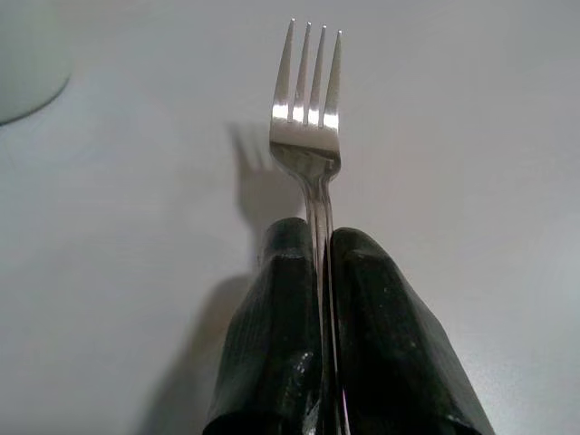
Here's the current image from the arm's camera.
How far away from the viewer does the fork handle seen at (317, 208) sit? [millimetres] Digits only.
106

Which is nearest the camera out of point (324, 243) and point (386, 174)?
point (324, 243)

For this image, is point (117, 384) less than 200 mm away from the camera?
yes

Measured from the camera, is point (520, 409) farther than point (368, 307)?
yes

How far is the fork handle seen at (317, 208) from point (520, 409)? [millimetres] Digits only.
79

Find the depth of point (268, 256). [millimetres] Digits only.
77

